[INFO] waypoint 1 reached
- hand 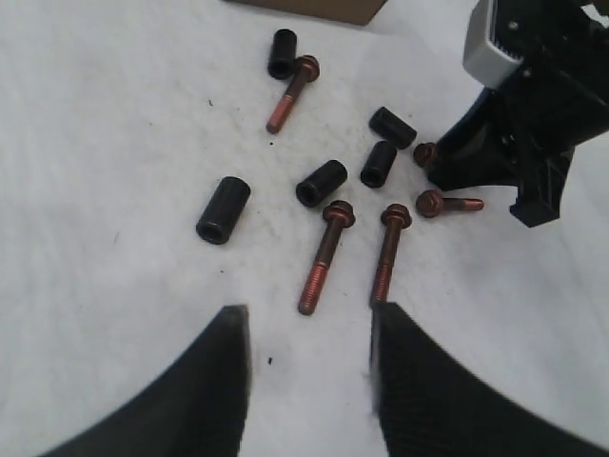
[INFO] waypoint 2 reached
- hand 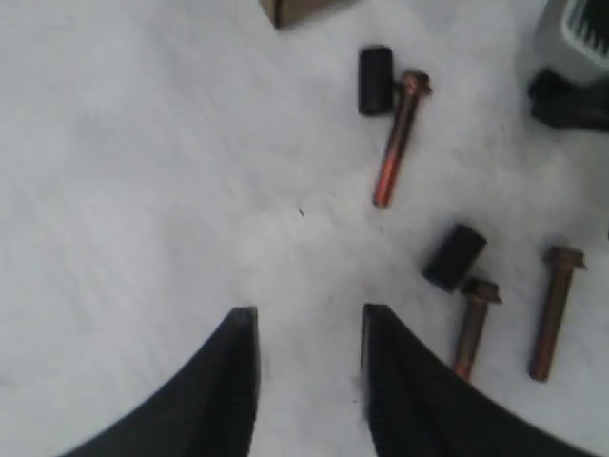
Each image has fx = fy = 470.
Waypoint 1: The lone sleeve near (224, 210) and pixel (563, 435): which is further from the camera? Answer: The lone sleeve near (224, 210).
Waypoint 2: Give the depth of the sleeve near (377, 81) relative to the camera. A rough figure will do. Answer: 11 inches.
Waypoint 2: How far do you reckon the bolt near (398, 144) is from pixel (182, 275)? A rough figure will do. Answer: 6 inches.
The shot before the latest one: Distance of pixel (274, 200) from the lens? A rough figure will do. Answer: 11 inches.
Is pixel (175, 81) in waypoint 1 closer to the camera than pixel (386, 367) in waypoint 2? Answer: No.
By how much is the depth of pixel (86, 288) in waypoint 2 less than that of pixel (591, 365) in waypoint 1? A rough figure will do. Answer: 4 inches.
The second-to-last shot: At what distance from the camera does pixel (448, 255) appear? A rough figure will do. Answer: 13 inches.
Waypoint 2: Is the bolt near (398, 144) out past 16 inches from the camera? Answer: No.
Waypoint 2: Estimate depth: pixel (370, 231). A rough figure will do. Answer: 11 inches.
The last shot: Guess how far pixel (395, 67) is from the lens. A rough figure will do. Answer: 11 inches.
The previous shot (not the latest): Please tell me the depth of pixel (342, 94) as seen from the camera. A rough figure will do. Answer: 14 inches.
